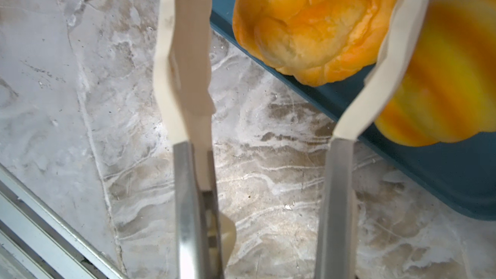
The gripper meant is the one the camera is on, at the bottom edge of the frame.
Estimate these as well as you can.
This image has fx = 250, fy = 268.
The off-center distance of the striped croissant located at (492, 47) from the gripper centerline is 92 millimeters to the right.
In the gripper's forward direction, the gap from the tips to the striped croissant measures 44 millimeters.
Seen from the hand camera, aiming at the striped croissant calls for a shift up.
